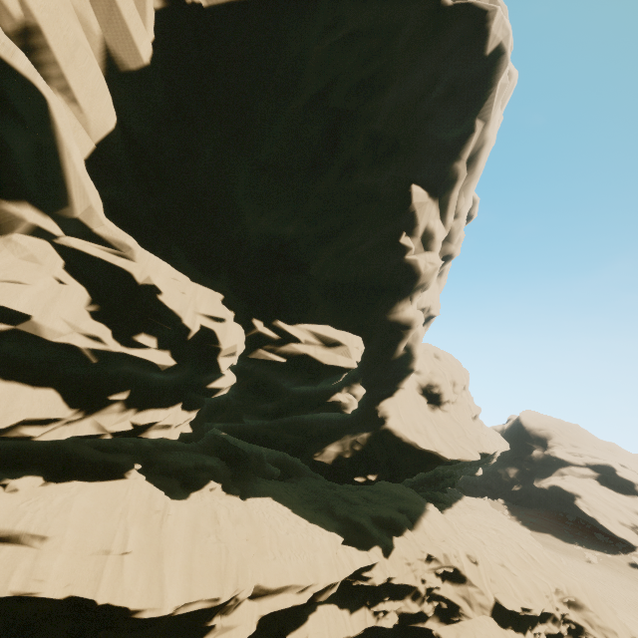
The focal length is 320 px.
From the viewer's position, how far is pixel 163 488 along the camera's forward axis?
14445mm

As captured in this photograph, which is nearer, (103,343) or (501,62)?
(103,343)

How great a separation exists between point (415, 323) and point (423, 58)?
14.9 m

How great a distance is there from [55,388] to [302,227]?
534 inches

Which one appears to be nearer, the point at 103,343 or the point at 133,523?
the point at 103,343

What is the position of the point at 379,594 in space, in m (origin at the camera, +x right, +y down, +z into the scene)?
(3.26, 14.92, 17.27)

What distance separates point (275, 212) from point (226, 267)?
412 cm

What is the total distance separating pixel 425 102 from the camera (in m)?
17.6

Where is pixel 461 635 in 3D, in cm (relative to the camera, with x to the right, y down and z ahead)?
(759, 1691, 1705)

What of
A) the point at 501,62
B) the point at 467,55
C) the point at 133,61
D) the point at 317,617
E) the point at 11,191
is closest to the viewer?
the point at 11,191

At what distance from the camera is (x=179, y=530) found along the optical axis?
1189 cm

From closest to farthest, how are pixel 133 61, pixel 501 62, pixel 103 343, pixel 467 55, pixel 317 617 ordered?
pixel 103 343 < pixel 133 61 < pixel 317 617 < pixel 467 55 < pixel 501 62

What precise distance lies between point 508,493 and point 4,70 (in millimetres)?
84468

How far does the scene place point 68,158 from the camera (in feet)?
25.4

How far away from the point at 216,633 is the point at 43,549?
6928 mm

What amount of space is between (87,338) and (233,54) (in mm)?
12969

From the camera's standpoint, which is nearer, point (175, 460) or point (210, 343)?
point (210, 343)

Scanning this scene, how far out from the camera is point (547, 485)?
193 feet

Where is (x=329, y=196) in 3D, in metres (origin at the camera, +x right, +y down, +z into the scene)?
(0.59, -6.84, 17.86)

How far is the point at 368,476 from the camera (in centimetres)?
1983

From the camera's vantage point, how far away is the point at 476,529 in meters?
26.5

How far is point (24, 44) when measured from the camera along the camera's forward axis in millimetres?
7188

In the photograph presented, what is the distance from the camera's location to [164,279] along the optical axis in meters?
11.0
